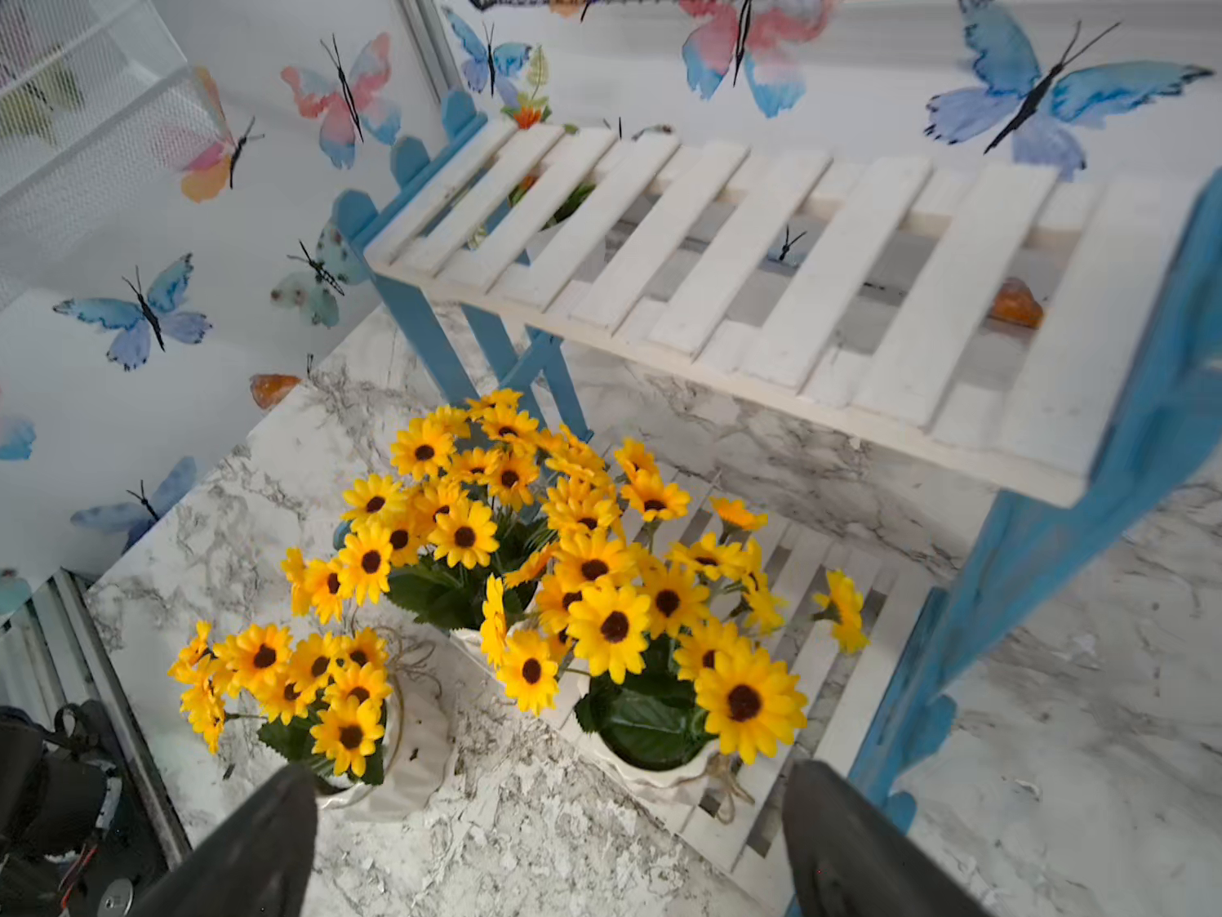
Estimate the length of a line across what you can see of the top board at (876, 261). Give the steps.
Physical span ~ 26.4 cm
Edges: (483, 131), (1138, 349)
Apparent span = sqrt((1138 - 483)**2 + (349 - 131)**2) = 690 px
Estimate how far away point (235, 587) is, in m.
0.561
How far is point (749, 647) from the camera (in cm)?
23.2
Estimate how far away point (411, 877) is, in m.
0.377
